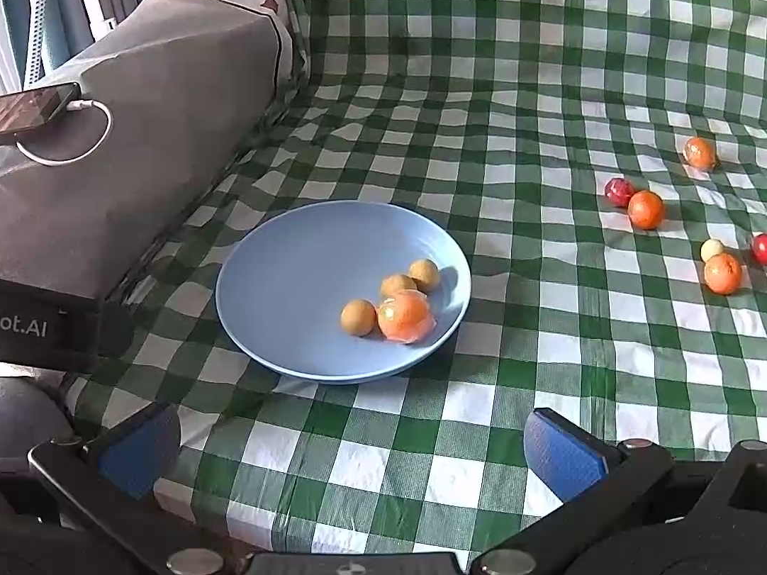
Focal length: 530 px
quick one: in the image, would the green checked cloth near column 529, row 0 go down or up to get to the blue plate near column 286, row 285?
Down.
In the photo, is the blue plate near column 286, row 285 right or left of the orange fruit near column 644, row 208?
Left.
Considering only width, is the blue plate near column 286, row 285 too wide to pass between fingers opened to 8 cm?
Yes.
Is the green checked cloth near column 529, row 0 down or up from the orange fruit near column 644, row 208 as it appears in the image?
Up.
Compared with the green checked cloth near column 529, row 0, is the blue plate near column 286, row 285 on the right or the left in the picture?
Left.
